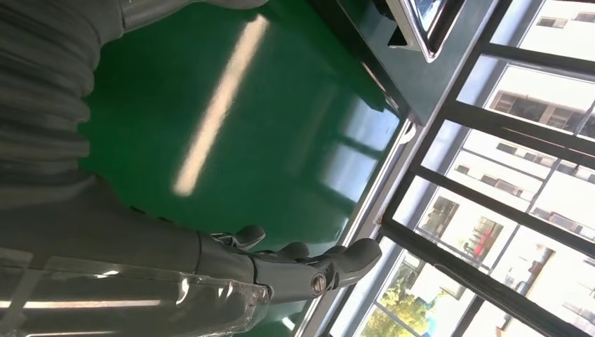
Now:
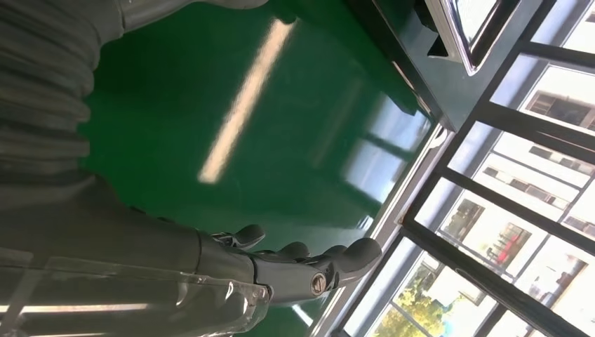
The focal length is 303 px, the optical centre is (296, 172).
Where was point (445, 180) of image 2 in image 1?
[419, 179]
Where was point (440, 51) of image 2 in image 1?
[399, 41]
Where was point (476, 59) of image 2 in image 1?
[433, 44]
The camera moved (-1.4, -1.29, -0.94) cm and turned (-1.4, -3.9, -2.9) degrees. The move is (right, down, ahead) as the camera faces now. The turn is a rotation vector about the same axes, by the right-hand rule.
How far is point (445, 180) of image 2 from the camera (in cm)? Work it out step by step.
In image 1: (419, 179)
Lens distortion: small
With the camera's turn undone = (419, 179) rotated by (1.4, 3.9, 2.9) degrees = (443, 179)
Disparity in x = 443 - 445 = -2 px, too small to triangulate
Depth ~ 224.4 cm
